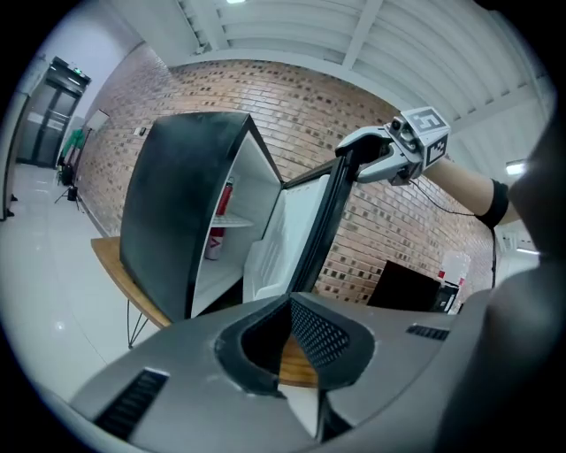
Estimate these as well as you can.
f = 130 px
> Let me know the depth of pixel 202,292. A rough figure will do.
32 cm
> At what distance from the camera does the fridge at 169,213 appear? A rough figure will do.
21 cm
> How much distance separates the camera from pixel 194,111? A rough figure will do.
84 cm
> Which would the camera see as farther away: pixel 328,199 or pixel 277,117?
Pixel 277,117
